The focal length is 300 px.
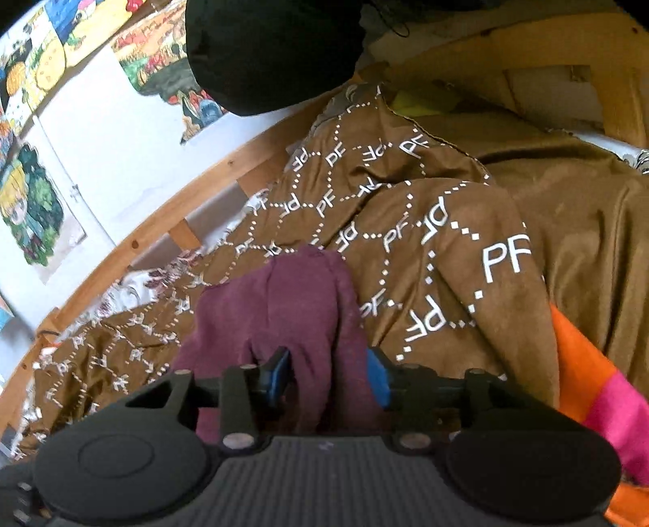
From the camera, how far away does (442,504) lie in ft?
0.12

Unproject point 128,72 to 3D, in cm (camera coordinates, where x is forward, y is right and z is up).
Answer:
(45.5, -46.5, 48.8)

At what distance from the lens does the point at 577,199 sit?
159 millimetres

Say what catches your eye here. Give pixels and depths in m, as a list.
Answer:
- wooden bed rail (162, 218): 0.575 m
- maroon garment (284, 299): 0.216 m
- brown blanket (467, 251): 0.172 m

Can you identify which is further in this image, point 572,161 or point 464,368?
point 572,161

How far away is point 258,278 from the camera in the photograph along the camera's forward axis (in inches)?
9.77

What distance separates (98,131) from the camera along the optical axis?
19.68 inches

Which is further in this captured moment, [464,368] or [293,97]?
[293,97]

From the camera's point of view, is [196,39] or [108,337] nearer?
[196,39]

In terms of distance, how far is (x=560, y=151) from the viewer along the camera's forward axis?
19.2cm

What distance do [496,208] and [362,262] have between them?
0.15 meters

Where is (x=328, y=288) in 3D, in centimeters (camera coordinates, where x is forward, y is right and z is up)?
(22.5, 0.1, -0.6)

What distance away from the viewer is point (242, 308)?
0.23 meters

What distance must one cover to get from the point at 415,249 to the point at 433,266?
0.097 feet

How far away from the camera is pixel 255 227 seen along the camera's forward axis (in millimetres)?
453

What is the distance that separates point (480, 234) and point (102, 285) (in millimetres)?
784

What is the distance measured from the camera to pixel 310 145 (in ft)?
1.35

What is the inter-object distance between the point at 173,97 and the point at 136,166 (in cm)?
18.3
